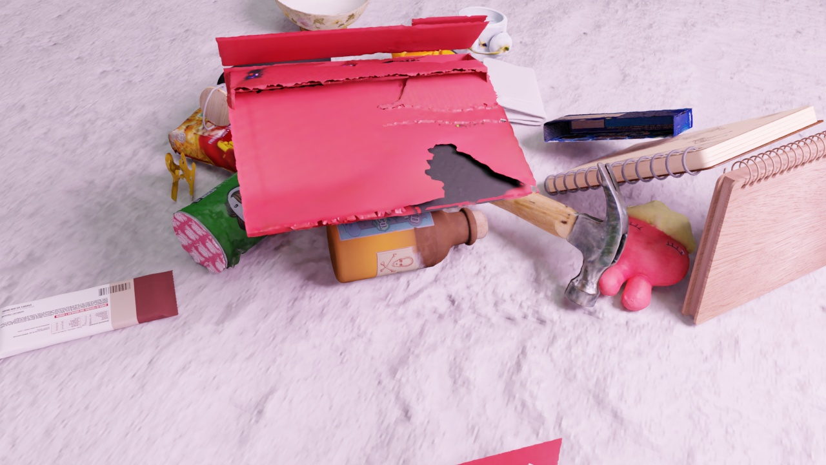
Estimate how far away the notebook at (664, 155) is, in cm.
61.4
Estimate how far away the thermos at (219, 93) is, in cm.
70.2
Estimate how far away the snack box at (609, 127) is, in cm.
69.5
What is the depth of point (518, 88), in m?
0.784
